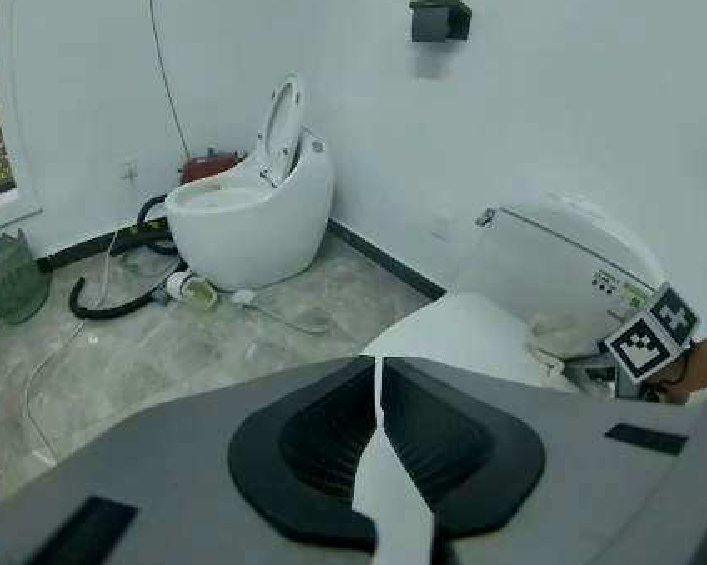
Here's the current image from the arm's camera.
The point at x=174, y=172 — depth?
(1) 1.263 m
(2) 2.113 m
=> 1
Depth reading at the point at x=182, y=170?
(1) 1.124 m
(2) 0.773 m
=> 1
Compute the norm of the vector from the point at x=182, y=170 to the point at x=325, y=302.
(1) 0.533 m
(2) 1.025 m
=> 2
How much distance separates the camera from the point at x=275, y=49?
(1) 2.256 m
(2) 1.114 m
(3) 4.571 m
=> 2
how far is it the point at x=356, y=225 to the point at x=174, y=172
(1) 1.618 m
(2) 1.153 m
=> 2
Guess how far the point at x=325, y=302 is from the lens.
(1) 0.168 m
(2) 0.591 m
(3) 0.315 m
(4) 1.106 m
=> 4
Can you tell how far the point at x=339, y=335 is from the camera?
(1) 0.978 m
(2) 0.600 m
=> 1
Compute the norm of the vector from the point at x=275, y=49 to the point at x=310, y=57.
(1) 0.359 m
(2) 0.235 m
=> 1
